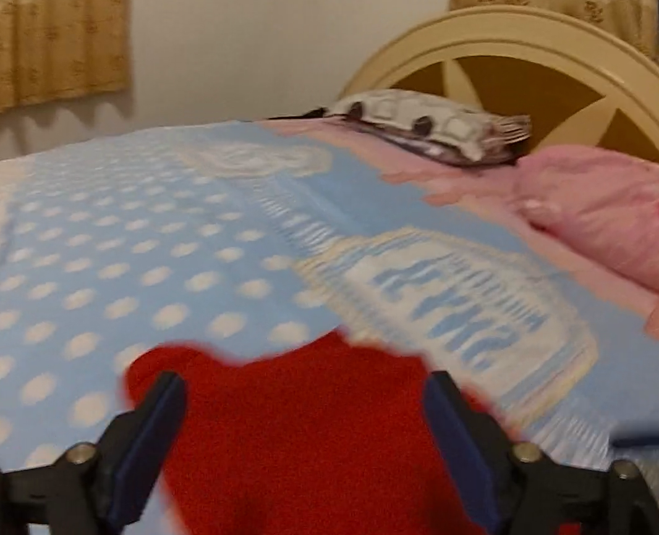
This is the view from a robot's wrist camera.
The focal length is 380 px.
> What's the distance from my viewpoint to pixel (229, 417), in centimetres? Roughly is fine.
Roughly 24cm from the viewpoint.
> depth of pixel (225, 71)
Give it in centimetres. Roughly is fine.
It's 178cm away.
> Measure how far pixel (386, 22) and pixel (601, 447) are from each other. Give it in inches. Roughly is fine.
About 65in.
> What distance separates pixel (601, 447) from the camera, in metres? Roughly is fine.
0.23m or so.
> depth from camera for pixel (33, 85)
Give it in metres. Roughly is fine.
Roughly 1.19m from the viewpoint.
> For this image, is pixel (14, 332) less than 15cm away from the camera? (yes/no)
No
